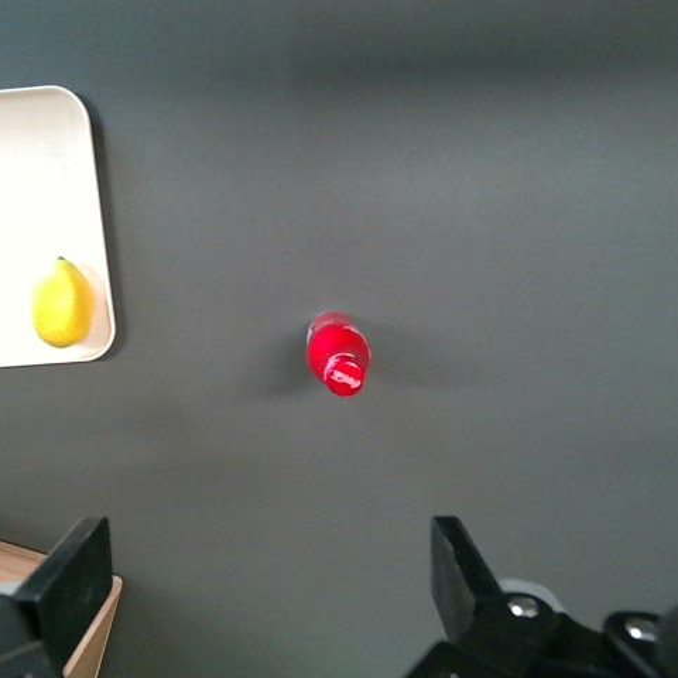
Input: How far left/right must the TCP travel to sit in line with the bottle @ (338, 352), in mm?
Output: Best guess: 37 millimetres right.
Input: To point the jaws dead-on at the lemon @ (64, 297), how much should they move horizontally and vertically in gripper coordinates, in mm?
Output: You'd move 209 millimetres left and 48 millimetres up.
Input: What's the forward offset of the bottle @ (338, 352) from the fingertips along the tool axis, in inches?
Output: Something like 9.4 inches.
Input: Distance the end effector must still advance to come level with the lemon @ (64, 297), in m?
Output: About 0.355 metres.
